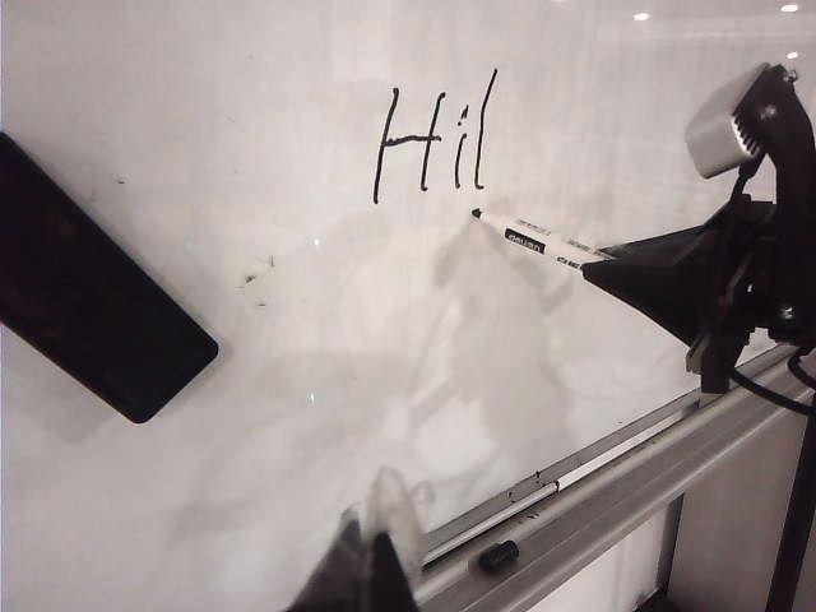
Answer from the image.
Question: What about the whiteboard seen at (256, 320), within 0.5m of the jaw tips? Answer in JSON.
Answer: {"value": true}

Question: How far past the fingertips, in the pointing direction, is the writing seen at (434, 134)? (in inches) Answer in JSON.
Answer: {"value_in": 11.3}

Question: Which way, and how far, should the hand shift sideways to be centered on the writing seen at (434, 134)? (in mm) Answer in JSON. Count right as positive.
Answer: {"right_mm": 16}

